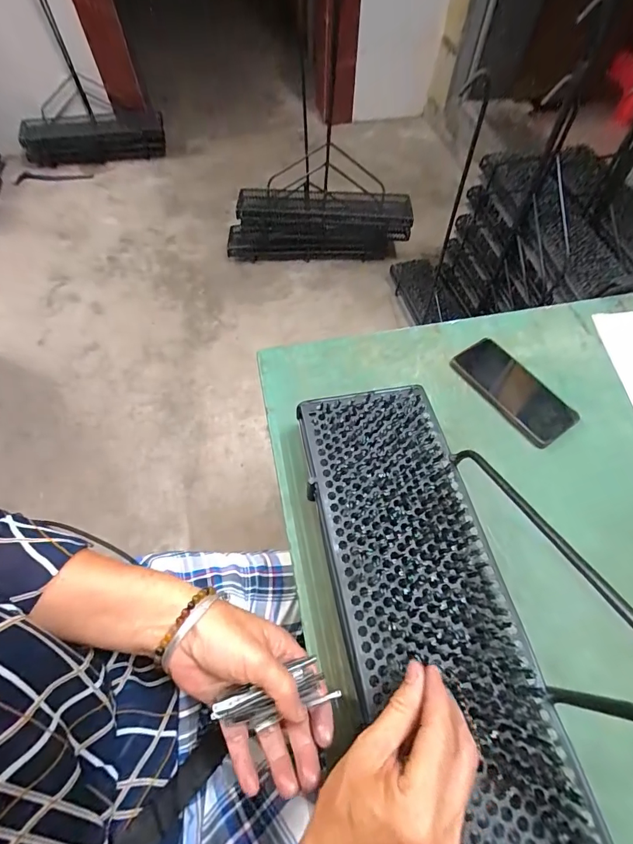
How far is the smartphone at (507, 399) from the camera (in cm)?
52.1
